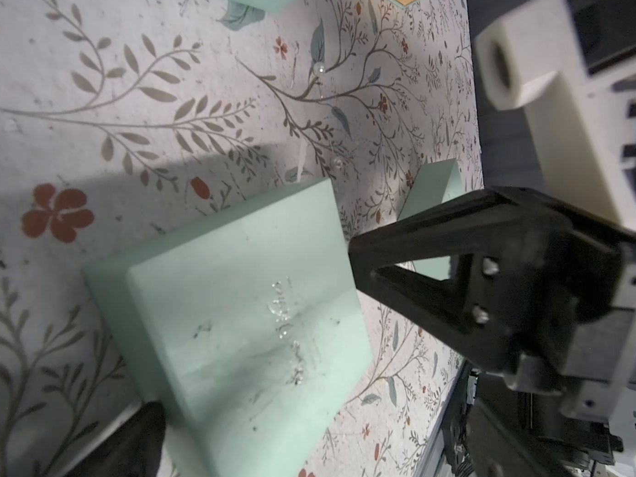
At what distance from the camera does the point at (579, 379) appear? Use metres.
Maybe 0.11 m.
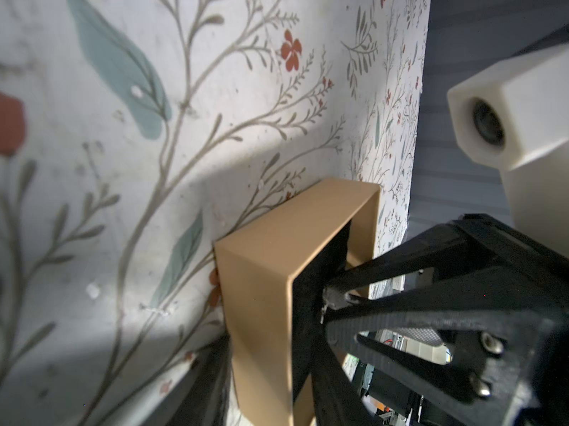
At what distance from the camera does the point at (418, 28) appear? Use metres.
Maybe 0.29 m.
